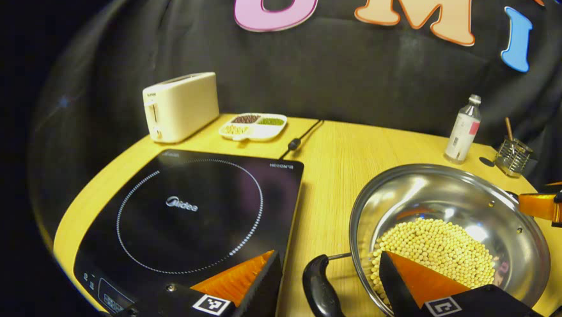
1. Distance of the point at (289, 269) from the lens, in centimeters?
Approx. 19.1 centimeters
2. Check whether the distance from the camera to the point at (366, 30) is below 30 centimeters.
Nope
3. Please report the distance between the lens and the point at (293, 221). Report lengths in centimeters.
Approx. 20.4 centimeters
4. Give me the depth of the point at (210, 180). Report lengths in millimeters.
Approx. 269 millimeters
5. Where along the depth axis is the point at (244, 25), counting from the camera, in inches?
Approx. 19.4 inches
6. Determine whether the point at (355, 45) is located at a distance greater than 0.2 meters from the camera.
Yep
